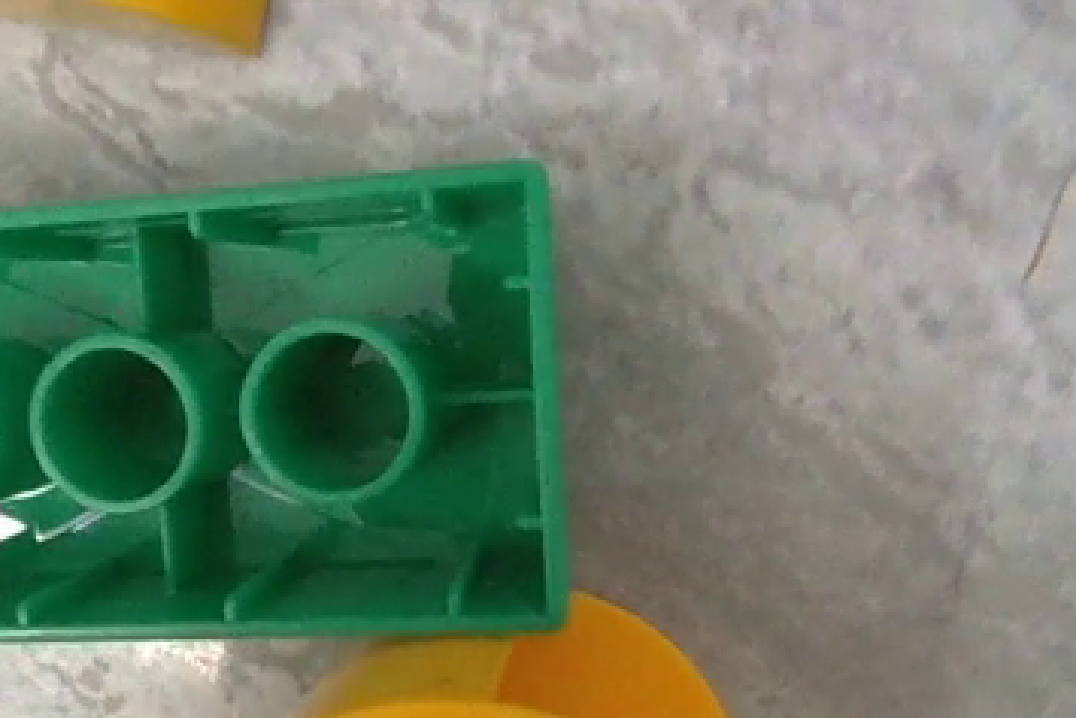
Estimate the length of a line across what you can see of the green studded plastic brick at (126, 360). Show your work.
Real size ≈ 3.3 cm
Opposite edges: (113, 202), (149, 634)
Apparent size = sqrt((149 - 113)^2 + (634 - 202)^2) = 433 px
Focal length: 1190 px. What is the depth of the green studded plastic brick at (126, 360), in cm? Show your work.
Depth = focal length * real size / apparent size = 1190 * 3.3 / 433 = 9.1 cm
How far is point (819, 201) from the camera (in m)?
0.096
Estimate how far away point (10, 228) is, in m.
0.090
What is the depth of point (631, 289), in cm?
9.9
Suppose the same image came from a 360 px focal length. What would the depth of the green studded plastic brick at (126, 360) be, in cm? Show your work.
Depth = focal length * real size / apparent size = 360 * 3.3 / 433 = 2.7 cm
